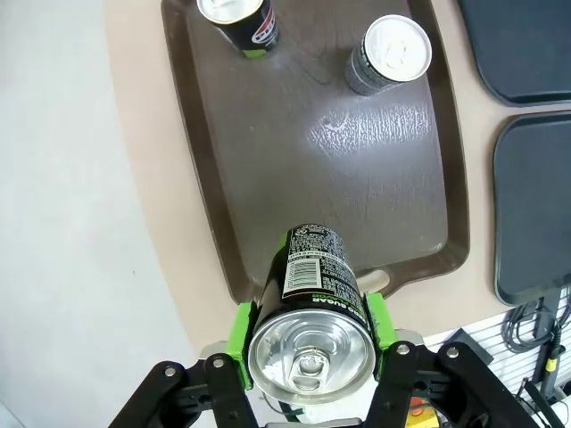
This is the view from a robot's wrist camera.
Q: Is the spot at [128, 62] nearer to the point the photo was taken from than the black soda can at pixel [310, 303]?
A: nope
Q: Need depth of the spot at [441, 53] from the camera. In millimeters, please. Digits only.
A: 280
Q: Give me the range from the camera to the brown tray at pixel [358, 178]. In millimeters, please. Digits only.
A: 345
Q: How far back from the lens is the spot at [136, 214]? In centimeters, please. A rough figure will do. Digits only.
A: 37
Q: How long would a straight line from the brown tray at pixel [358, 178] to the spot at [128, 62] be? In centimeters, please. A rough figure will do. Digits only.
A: 30
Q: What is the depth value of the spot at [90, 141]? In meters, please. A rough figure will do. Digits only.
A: 0.34
